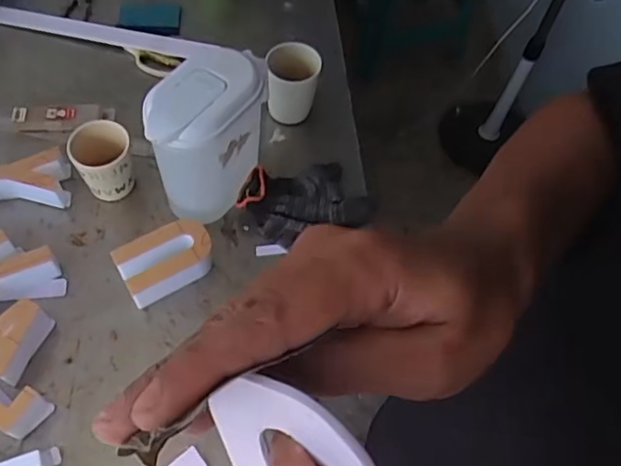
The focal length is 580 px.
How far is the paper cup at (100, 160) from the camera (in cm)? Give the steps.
Endpoints: (102, 119), (102, 201)
Real size ≈ 10.5 cm
Apparent size = 201 - 119 = 82 px
Distance from the camera = focal length * real size / apparent size = 580 * 10.5 / 82 = 74.3 cm
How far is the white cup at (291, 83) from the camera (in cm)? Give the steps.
Endpoints: (293, 41), (293, 125)
Real size ≈ 11.6 cm
Apparent size = 125 - 41 = 84 px
Distance from the camera = focal length * real size / apparent size = 580 * 11.6 / 84 = 80.1 cm
